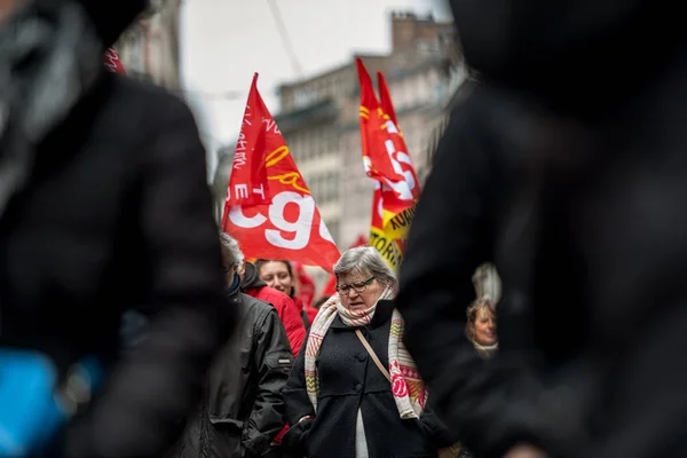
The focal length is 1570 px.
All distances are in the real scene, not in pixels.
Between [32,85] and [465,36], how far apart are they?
29.9 inches

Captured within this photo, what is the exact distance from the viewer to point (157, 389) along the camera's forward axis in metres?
2.63

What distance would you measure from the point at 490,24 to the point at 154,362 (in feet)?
2.62

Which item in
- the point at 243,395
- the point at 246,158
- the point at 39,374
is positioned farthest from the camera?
the point at 246,158

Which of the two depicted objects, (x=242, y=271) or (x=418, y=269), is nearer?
(x=418, y=269)

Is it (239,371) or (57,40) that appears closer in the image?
(57,40)

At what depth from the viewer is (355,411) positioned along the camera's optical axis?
25.0 feet

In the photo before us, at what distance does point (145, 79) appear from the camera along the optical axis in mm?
3092

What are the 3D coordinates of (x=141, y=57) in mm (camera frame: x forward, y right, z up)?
(43094, -5557, 4707)

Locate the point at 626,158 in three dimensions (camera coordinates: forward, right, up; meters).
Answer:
(2.44, 0.44, 0.11)

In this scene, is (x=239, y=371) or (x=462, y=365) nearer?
(x=462, y=365)

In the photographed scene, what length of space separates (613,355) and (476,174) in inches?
25.3

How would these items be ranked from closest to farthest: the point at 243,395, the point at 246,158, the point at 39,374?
the point at 39,374 < the point at 243,395 < the point at 246,158

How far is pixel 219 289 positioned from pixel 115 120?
1.17ft

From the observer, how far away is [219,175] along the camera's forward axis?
5.76 metres

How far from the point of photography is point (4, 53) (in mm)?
2775

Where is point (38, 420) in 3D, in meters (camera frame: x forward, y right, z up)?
(2.57, -0.50, -0.32)

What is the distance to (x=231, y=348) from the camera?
26.4 ft

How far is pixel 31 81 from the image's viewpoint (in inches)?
108

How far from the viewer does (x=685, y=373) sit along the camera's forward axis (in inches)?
89.4

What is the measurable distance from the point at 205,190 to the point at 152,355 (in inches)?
12.7

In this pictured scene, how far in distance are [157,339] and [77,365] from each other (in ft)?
0.56

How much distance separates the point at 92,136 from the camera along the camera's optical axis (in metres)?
2.80
